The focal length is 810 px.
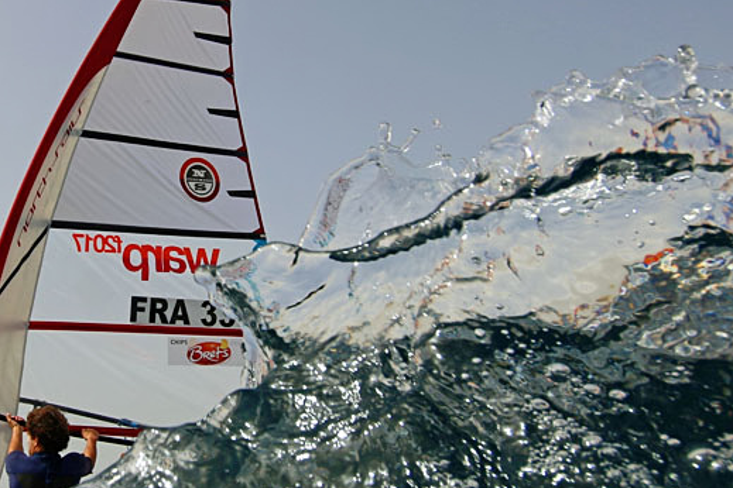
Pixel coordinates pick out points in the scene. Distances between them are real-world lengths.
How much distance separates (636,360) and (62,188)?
4.34m

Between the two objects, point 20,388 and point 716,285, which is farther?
point 20,388

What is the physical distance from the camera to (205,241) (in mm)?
5326

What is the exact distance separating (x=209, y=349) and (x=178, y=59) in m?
1.98

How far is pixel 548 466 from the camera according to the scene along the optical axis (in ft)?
4.76

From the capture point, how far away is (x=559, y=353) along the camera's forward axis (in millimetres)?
1613

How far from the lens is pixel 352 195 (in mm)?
2049

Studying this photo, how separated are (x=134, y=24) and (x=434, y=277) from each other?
4.37 metres

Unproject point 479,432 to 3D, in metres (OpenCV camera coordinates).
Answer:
(0.21, 0.36, 1.53)

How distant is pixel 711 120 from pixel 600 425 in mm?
663

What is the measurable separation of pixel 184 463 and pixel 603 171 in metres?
1.05

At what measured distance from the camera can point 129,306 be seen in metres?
5.08

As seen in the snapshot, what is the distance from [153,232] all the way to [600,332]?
13.2 ft

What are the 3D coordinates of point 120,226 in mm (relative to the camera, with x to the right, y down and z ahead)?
(-1580, -111, 5167)

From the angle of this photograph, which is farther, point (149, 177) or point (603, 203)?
point (149, 177)

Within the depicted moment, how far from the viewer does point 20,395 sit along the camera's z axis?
16.2 ft

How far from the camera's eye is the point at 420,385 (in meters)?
1.64

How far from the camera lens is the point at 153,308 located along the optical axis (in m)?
5.12

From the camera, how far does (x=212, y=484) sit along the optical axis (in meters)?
1.57

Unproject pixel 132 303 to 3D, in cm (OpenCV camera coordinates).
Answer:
(-149, 38, 509)

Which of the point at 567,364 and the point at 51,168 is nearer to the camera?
the point at 567,364
